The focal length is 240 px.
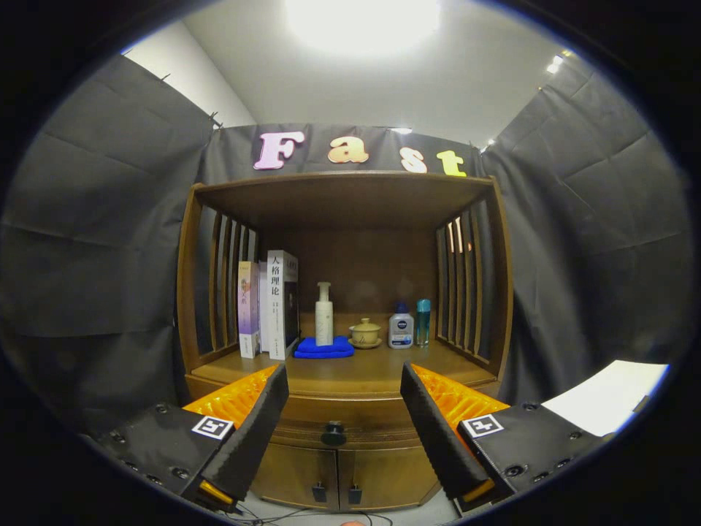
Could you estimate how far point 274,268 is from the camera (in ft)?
1.591

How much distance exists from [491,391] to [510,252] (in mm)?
267

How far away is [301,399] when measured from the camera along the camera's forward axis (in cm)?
29.5

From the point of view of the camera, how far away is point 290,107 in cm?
221.9

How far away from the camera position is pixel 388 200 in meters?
0.465

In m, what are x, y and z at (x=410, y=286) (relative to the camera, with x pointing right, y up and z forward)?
(0.173, -0.075, 0.668)

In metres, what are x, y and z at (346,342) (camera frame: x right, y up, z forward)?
(-0.009, -0.218, 0.542)

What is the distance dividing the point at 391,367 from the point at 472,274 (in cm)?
27.4

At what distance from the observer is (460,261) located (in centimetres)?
51.3

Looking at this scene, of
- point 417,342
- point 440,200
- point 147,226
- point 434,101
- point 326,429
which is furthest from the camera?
point 434,101

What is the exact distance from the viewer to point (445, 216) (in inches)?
21.61

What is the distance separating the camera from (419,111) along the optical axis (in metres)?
2.118

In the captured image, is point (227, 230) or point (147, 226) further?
point (147, 226)

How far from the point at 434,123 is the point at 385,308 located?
2.719 meters

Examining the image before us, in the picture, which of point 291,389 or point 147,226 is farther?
point 147,226

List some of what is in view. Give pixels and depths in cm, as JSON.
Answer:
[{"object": "wooden worktop", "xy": [357, 372], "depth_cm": 40.2}, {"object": "dark blue cap", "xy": [402, 308], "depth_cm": 57.2}, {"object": "tall white hardcover book", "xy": [281, 303], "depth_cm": 47.5}, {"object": "slim pink-and-white book", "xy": [247, 309], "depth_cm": 45.7}]

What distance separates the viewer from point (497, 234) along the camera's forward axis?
342 mm

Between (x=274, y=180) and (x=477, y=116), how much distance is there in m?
2.844
